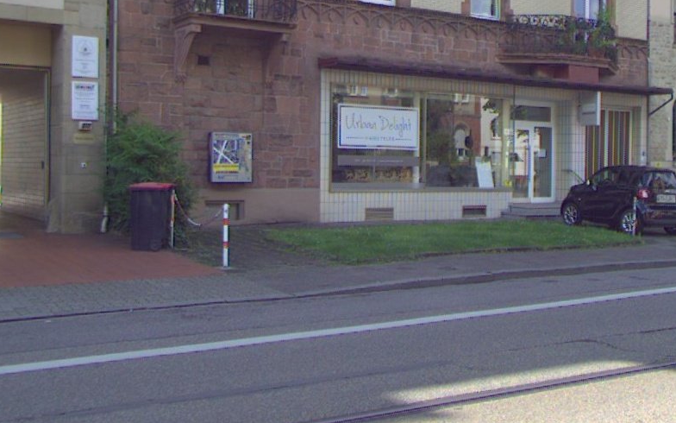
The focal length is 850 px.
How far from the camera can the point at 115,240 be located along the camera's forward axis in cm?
1423

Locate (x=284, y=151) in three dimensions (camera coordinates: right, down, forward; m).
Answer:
(-1.20, -1.30, 19.12)

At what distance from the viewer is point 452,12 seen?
21.3m

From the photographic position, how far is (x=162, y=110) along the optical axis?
1756 centimetres

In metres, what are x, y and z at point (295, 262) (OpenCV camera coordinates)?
(-0.62, 0.71, 12.47)

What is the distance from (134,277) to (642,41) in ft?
64.6

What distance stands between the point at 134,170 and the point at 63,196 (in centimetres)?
270

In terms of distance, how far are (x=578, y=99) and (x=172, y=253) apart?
48.1ft

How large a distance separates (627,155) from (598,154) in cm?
127

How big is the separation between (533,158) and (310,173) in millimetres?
8522

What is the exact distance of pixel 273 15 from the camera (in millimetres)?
18634

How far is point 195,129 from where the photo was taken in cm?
1795

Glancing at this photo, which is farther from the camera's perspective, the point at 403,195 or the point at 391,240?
the point at 403,195

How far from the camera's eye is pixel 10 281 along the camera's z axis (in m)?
10.3

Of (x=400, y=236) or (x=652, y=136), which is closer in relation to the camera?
(x=400, y=236)

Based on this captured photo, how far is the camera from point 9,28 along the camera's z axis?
54.0 ft

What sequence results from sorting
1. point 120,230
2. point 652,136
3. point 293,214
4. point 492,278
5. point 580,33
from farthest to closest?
point 652,136, point 580,33, point 293,214, point 120,230, point 492,278

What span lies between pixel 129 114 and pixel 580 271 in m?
9.36

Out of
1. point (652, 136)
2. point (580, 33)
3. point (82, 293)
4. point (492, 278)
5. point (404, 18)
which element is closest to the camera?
point (82, 293)

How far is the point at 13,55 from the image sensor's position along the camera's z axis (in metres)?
16.6

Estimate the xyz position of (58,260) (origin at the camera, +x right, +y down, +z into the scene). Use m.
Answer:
(-3.89, 0.64, 11.90)

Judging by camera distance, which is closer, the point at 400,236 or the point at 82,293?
the point at 82,293

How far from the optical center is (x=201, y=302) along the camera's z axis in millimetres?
9527
